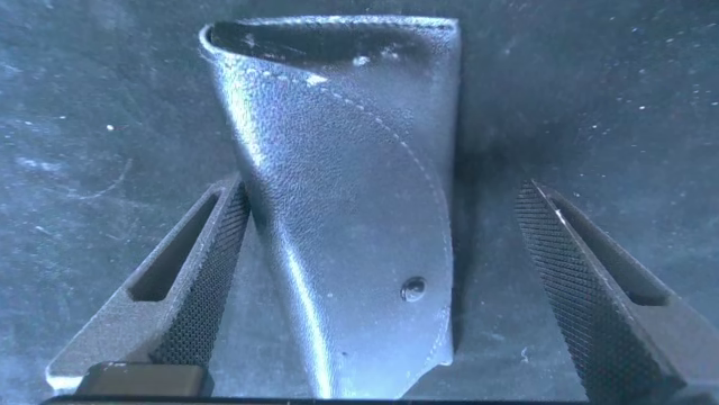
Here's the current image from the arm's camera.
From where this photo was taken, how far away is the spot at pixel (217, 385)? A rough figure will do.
8 inches
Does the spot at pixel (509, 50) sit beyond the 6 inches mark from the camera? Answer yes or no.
no
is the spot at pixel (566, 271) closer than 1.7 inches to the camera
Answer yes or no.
no
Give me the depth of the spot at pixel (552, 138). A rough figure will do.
5 inches
